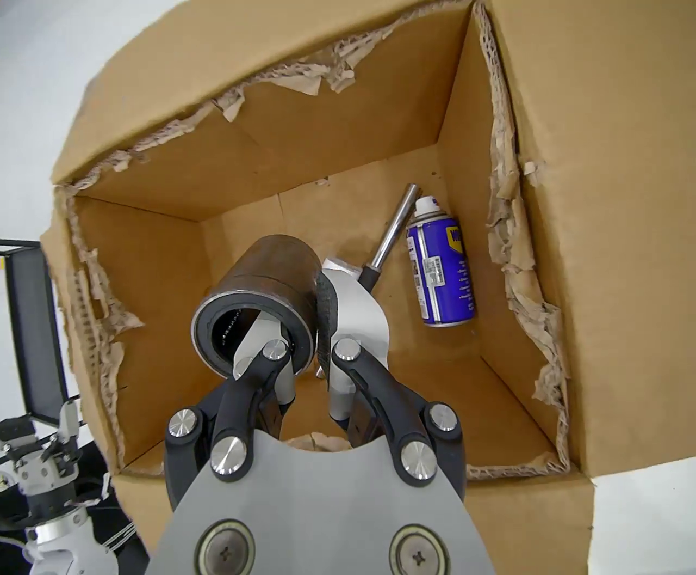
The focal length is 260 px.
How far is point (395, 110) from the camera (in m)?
0.186
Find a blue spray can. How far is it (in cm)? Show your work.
Location: (433, 234)
Edge pixels: (425, 197), (451, 325)
Span in pixels = sqrt((451 - 425)^2 + (325 - 197)^2) = 131 px
Real span ≈ 10.3 cm
Depth = focal length * real span / span in pixels = 260 * 10.3 / 131 = 20.4 cm
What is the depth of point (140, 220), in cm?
24.6
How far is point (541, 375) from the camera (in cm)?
12.2
